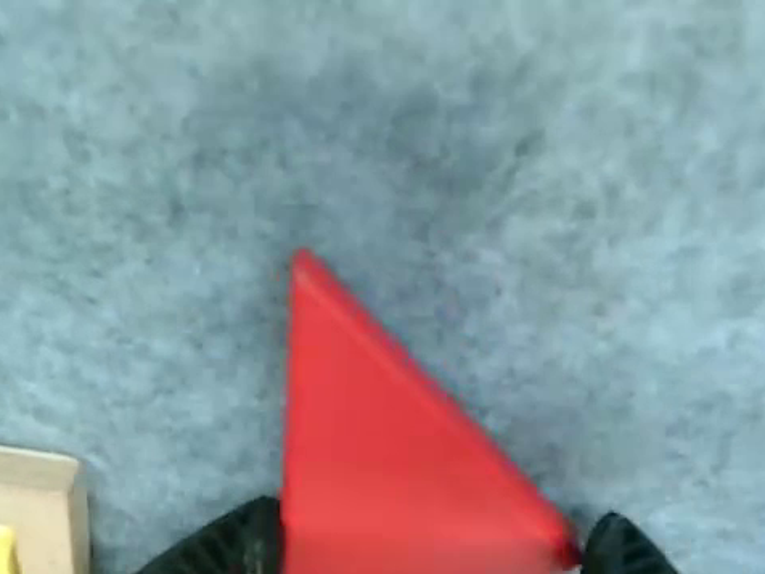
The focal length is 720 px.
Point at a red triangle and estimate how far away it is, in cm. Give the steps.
Pixel: (413, 524)
Edge pixels: (284, 478), (536, 489)
Size in the image = √((536 - 284)² + (489 - 478)²) = 252 px
Physical size ≈ 3.7 cm
Depth = focal length × physical size / size in the image = 720 × 3.7 / 252 = 10.6 cm
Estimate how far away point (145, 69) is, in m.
0.082
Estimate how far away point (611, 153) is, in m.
0.085
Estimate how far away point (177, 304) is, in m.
0.099
